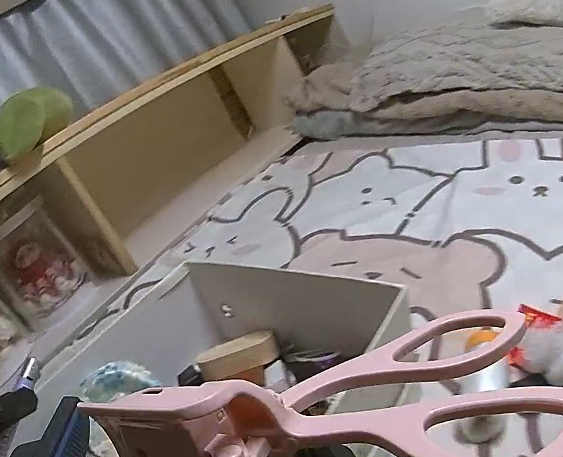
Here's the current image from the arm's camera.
Please determine whether the point at (x=244, y=294) is closer to the camera than the point at (x=158, y=242). Answer: yes
For this image, is the point at (x=205, y=153) less than 200 centimetres away from the camera? Answer: yes
Which is the closer of the two, the point at (x=538, y=317) or the point at (x=385, y=84)? Answer in a sentence. Answer: The point at (x=538, y=317) sits closer.
Determine whether the point at (x=243, y=155) is located at a distance greater than 200 centimetres from the camera. Answer: no
So how far is the point at (x=205, y=153) from the point at (x=243, y=155)? Answer in a sentence. Answer: It's about 12.0 centimetres.
Could you estimate how far the point at (x=439, y=75) is from the camera? Tell me briefly. Answer: Depth: 77.9 centimetres.
